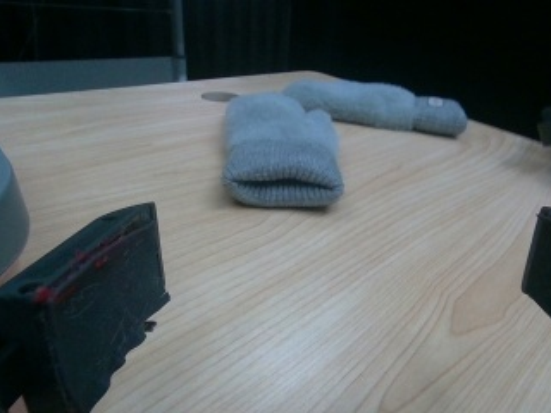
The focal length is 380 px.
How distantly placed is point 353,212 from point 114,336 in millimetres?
212

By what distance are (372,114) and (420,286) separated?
27.0cm

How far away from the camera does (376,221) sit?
25.6cm

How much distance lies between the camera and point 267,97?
370 millimetres

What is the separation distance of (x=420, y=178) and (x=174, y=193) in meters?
0.207

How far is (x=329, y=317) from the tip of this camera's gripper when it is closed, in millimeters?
81

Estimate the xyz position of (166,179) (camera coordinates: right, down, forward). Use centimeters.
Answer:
(-8.1, -2.0, 28.8)

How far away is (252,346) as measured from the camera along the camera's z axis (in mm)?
162

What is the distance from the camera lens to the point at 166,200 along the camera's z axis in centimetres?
26.2

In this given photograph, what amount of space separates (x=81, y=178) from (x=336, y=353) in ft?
0.730

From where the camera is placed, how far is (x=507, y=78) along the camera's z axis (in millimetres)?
523

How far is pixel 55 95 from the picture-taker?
444 millimetres

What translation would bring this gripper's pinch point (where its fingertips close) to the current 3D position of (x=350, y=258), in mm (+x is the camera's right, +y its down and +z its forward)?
(25, 23, 106)

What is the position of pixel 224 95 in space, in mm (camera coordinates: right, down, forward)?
(-65, -146, 500)

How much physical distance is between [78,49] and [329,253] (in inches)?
56.70

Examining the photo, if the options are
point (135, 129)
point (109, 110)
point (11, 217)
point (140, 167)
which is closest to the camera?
point (11, 217)

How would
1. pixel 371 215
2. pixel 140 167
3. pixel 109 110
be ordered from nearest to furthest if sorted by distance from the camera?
1. pixel 371 215
2. pixel 140 167
3. pixel 109 110

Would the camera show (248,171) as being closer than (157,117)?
Yes

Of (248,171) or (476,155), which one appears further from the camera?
(476,155)

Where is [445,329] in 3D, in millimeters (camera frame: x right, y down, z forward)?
(82, 60, 173)

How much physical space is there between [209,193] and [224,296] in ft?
0.345

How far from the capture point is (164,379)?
0.483 ft

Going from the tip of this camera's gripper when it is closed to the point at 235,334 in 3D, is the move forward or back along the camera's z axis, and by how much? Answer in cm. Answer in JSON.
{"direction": "forward", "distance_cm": 5.5}

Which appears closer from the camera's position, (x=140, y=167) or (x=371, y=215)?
(x=371, y=215)

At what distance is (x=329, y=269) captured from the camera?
0.686 feet

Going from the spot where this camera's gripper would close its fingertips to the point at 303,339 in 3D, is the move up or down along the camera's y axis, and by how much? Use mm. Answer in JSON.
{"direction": "down", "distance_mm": 52}

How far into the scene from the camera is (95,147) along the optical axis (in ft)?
1.080
